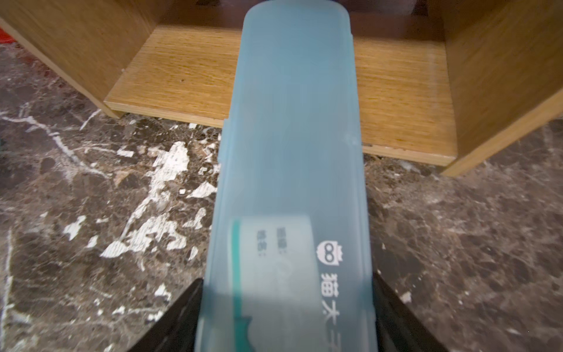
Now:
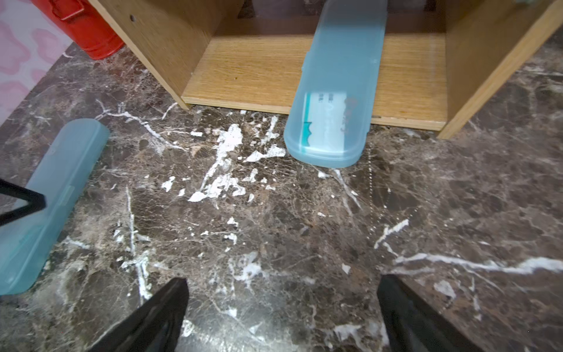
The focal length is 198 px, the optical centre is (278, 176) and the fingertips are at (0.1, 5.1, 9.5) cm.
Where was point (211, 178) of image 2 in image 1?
[138, 221]
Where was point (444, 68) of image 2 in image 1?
[448, 85]
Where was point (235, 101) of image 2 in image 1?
[178, 112]
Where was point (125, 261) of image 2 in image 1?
out of view
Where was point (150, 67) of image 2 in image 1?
[42, 58]
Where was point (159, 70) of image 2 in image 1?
[59, 62]
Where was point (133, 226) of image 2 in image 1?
[8, 296]
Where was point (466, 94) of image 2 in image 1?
[482, 132]
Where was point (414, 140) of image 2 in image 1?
[412, 176]
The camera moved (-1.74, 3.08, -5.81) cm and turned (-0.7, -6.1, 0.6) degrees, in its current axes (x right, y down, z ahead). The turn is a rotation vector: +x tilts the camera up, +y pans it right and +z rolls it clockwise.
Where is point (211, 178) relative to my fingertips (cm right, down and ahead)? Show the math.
Match in image 1: (138, 221)
Lens distortion: small
Without the rotation = (138, 221) rotated by (0.7, 6.1, -0.6) degrees = (168, 217)
Disparity in x = 168 - 211 = -43 px
Pixels from centre = 168 - 278 = -110 px
Depth = (focal length × move right - pixels from centre × move ahead) / disparity = (198 × (-1.74) - (-110) × (-5.81)) / (-43) = (-344.52 - 639.1) / (-43) = -983.62 / (-43) = 22.9 cm
Right of the camera = (x - centre x) × depth / focal length = (211 - 278) × 22.9 / 198 = -7.7 cm
Down from the camera = (y - centre y) × depth / focal length = (178 - 176) × 22.9 / 198 = 0.2 cm
From the fingertips = (right, down, depth) - fingertips = (-7.7, 0.2, 22.9) - (0.1, 5.1, 9.5) = (-7.8, -4.9, 13.4) cm
Between the fingers? no
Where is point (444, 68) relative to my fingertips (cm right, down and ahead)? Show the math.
Match in image 1: (448, 85)
Lens distortion: small
Without the rotation = (448, 85) rotated by (0.7, 6.1, -0.6) degrees = (489, 70)
Disparity in x = 489 - 444 = 45 px
Pixels from centre = 489 - 278 = 211 px
Depth = (focal length × move right - pixels from centre × move ahead) / disparity = (198 × (-1.74) - 211 × (-5.81)) / 45 = (-344.52 - (-1225.91)) / 45 = 881.39 / 45 = 19.6 cm
Right of the camera ≈ 16.5 cm
Down from the camera ≈ -10.0 cm
From the fingertips = (right, down, depth) - fingertips = (16.5, -10.0, 19.6) - (0.1, 5.1, 9.5) = (16.4, -15.1, 10.1) cm
Between the fingers? no
